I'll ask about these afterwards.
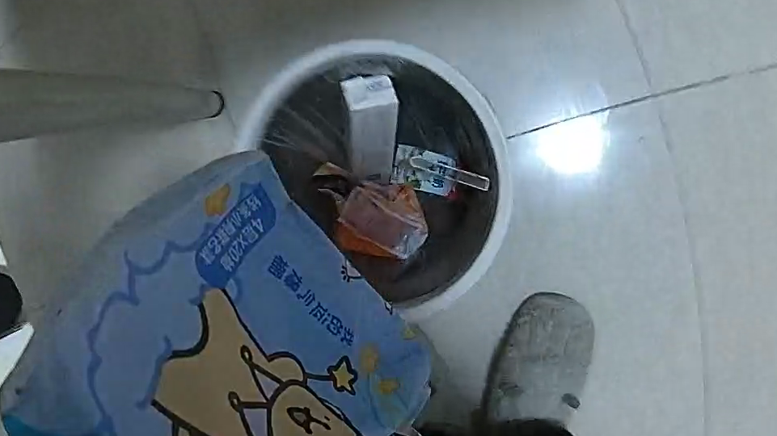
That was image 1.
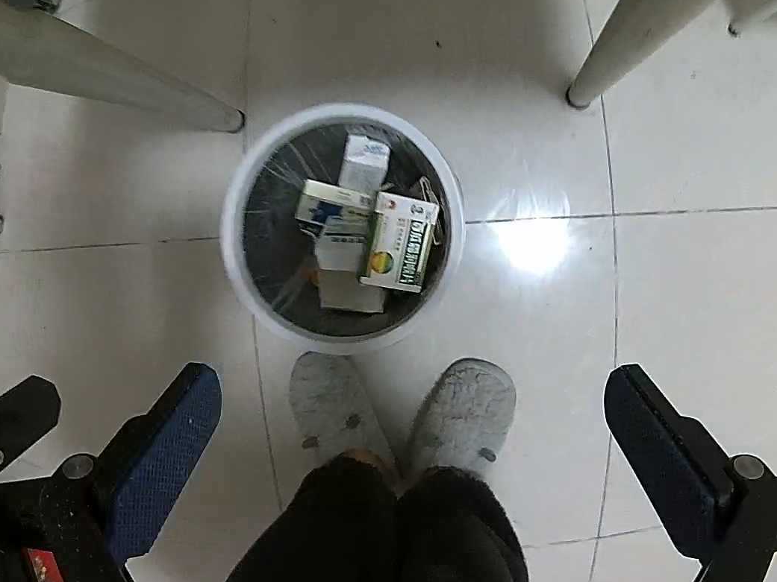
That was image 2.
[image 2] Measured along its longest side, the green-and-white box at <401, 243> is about 9.4 centimeters.
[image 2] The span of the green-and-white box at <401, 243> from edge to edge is 6.2 centimeters.
